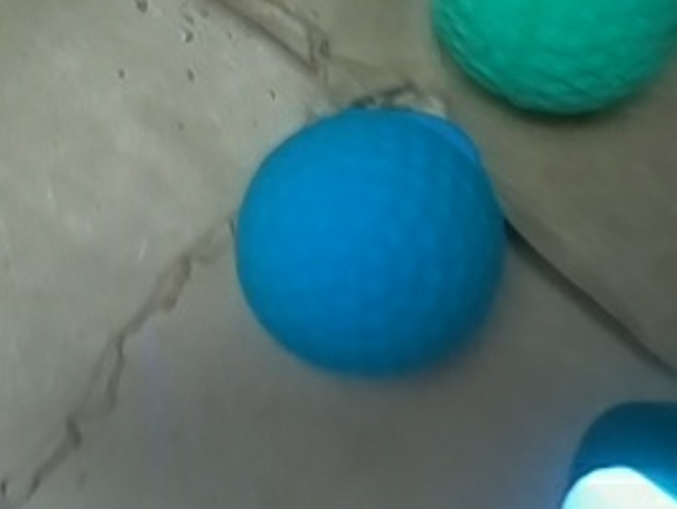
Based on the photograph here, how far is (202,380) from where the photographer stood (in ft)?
0.49

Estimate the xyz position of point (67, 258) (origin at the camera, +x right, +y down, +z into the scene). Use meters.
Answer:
(-0.049, 0.001, 0.148)

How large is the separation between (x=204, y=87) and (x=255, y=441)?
6.4cm

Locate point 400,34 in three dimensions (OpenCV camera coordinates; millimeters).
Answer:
(11, -39, 150)

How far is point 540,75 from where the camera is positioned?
13.2cm

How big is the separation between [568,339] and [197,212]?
0.07 meters

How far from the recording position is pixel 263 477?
0.15 meters

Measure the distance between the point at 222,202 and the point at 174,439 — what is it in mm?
43

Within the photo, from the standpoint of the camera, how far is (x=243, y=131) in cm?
15.1

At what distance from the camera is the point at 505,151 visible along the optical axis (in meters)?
0.15

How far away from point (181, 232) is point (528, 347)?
6.5 cm

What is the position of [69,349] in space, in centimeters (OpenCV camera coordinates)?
(-4.8, 1.7, 14.8)

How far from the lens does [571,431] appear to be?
155mm

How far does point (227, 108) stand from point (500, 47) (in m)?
0.05

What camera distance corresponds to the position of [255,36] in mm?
151

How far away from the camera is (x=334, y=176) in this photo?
0.403 feet

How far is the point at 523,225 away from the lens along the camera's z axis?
149 mm

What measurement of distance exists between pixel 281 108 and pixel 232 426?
5.8 centimetres
